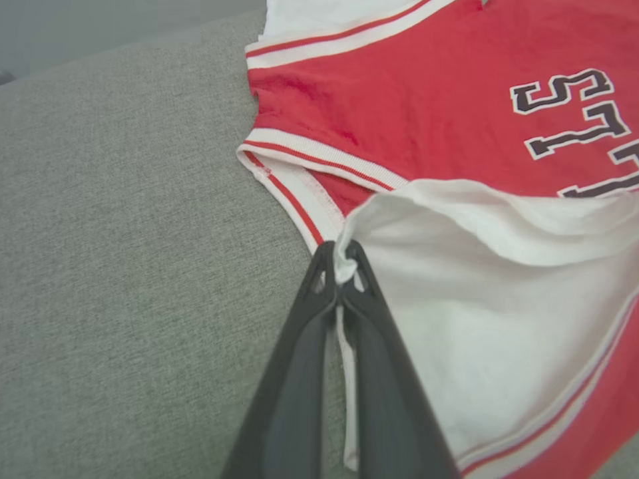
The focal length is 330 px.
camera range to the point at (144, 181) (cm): 16.7
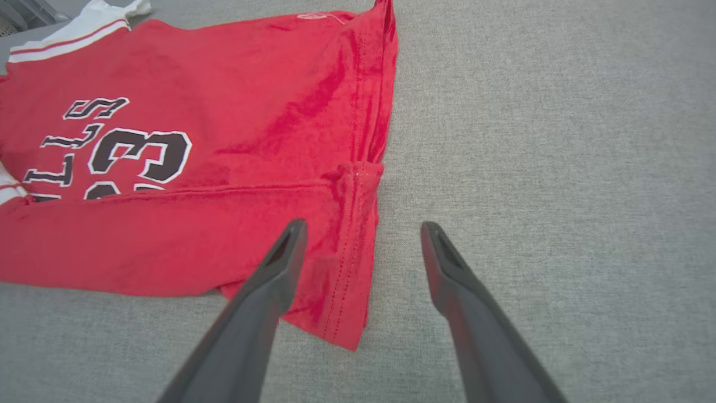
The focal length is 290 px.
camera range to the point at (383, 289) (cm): 15.5
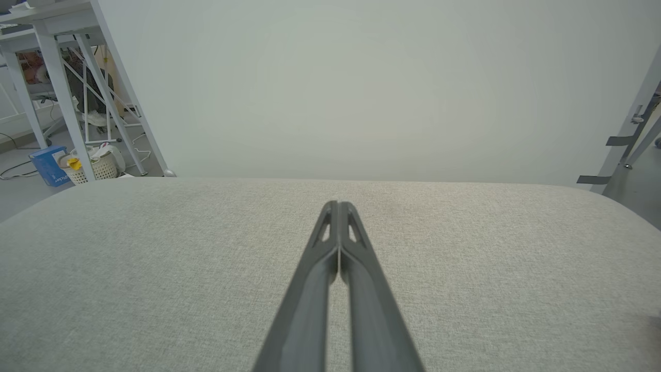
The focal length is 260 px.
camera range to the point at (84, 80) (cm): 160.6
